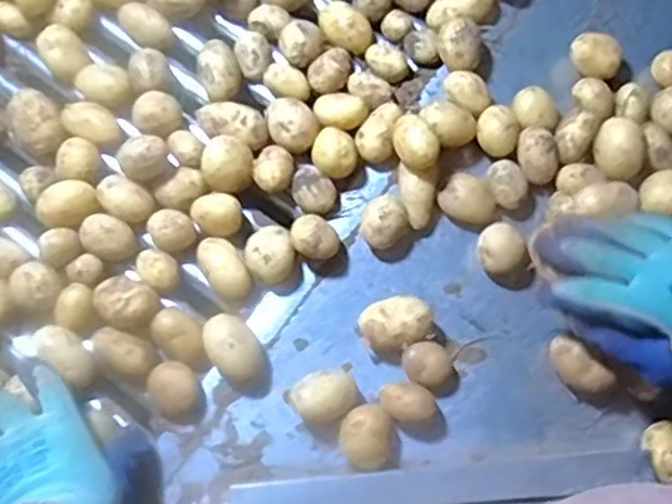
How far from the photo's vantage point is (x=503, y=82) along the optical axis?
60.3cm

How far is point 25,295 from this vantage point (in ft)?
1.708

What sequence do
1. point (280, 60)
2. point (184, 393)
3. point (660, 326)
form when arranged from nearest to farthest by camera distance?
point (660, 326), point (184, 393), point (280, 60)

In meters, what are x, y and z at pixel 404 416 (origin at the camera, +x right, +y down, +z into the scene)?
(0.048, 0.117, 0.509)

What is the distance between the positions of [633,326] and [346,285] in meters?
0.207

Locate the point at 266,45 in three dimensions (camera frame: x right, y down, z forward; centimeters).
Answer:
(-5.7, -16.8, 58.6)

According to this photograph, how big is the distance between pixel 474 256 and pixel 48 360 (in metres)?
0.324

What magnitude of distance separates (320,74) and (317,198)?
101 millimetres

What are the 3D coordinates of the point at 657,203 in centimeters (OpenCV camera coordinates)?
(24.6, -3.7, 55.0)

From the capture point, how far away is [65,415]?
460 mm

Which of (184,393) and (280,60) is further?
(280,60)

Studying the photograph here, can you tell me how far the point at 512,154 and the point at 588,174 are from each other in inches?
2.33

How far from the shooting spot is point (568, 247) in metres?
0.489

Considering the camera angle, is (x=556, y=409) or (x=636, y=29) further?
(x=636, y=29)

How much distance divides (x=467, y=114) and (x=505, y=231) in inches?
3.84

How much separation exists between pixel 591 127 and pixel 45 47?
0.433 meters

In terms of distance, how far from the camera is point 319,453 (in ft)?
1.741

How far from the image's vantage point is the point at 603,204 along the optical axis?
51.1 centimetres

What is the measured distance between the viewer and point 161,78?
567 millimetres

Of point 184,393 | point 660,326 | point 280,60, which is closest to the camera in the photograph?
point 660,326

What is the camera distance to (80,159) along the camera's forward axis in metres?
0.556

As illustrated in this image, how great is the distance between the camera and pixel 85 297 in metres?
0.532

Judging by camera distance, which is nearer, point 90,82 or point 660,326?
point 660,326
